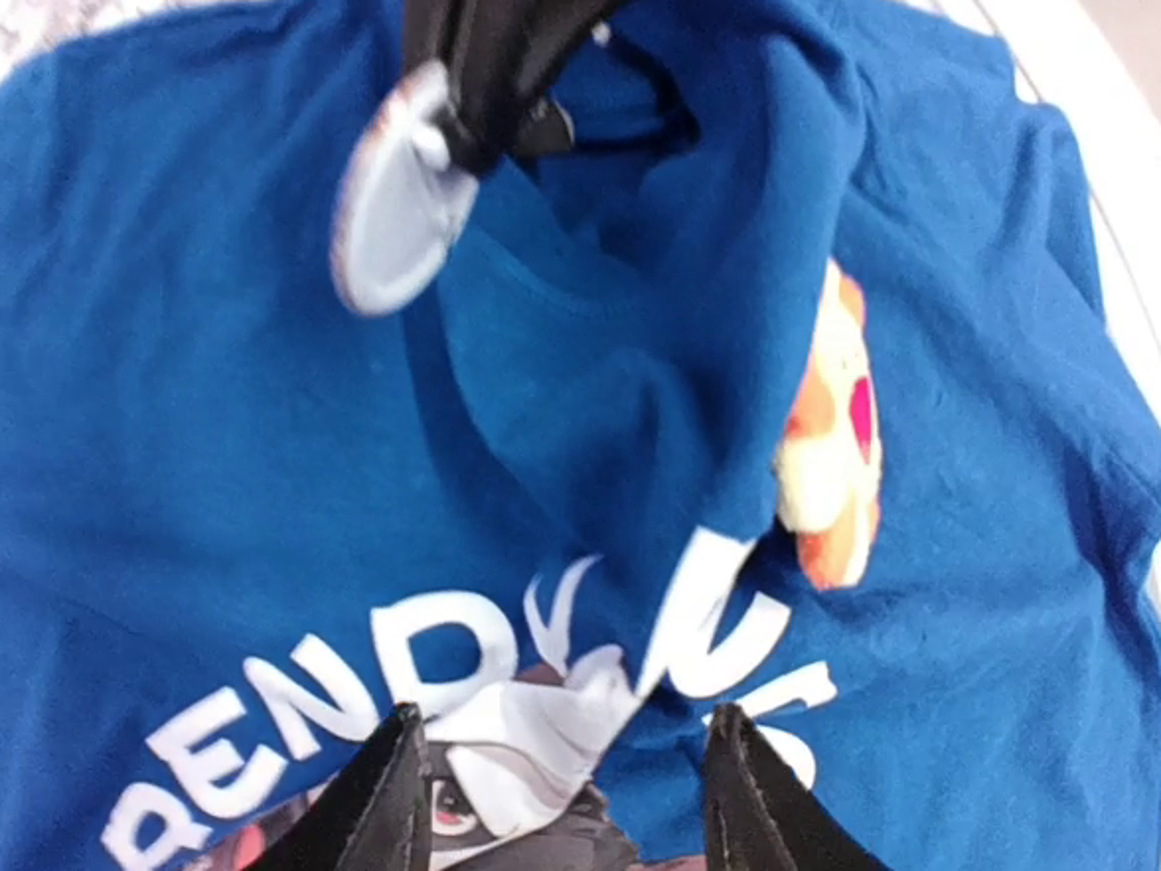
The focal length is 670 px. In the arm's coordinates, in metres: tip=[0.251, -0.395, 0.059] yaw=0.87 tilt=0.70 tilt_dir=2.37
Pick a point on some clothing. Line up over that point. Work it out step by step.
Clothing: at (247, 518)
Where the gripper would land: (566, 734)
Error right in the image ≈ -0.071 m
Error up in the image ≈ 0.034 m
Image right, in the arm's axes = (cos(yaw), sin(yaw)) = (cos(0.87), sin(0.87)) = (0.645, 0.764)
Image up, in the arm's axes = (-sin(yaw), cos(yaw)) = (-0.764, 0.645)
Move = error right * image right + error up * image up = -0.071 * (0.645, 0.764) + 0.034 * (-0.764, 0.645) = (-0.072, -0.032) m
Target = tip + move = (0.251, -0.395) + (-0.072, -0.032) = (0.179, -0.427) m
Distance to move = sqrt((-0.072)^2 + (-0.032)^2) = 0.079 m
Already lined up (within 0.02 m)? 0.079 >= 0.02, so no
